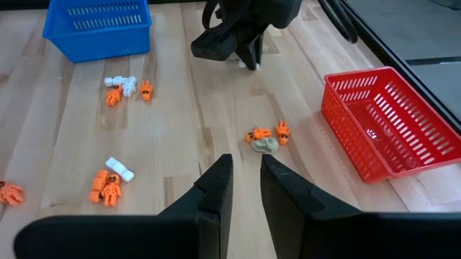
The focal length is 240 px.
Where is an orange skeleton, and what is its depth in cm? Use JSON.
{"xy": [11, 197], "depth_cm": 24.6}
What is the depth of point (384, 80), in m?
0.339
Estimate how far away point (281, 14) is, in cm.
28.4
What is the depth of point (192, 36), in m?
0.447
